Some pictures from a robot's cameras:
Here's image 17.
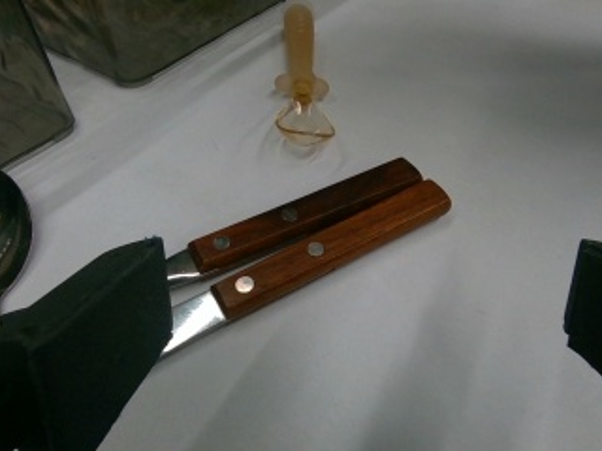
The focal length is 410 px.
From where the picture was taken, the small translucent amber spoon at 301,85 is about 21 centimetres away.
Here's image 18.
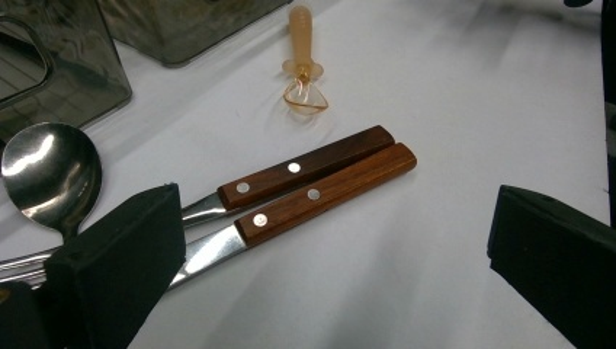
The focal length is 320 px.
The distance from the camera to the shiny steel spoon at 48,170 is 14 centimetres.
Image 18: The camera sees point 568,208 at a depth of 7 centimetres.
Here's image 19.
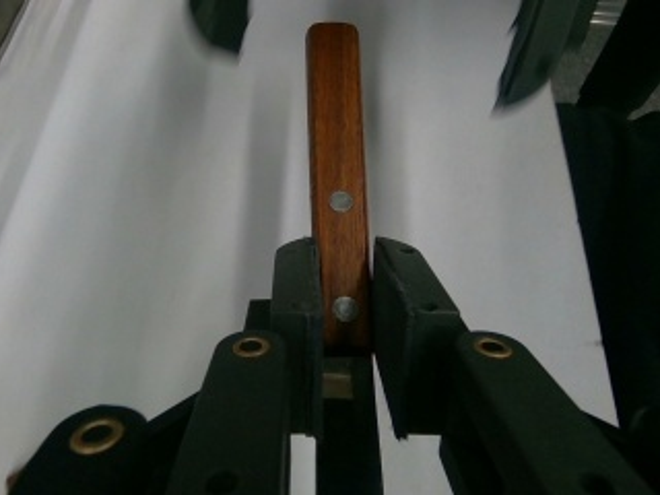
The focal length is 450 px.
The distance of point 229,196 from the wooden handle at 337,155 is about 9 centimetres.
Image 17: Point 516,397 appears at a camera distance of 13 centimetres.
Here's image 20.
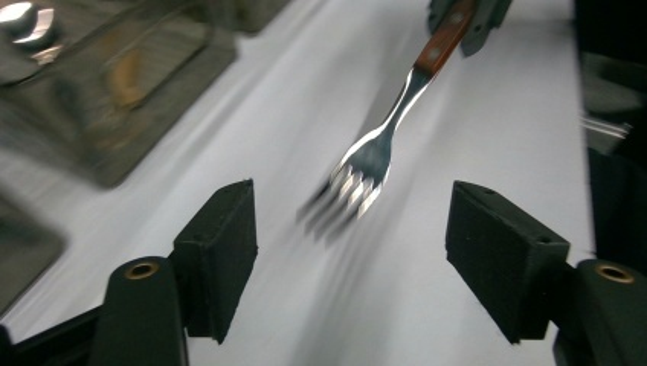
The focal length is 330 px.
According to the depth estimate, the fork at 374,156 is 19 centimetres from the camera.
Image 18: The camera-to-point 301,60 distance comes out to 21 centimetres.
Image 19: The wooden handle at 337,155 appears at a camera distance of 10 centimetres.
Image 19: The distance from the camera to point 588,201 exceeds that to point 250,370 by 22 centimetres.
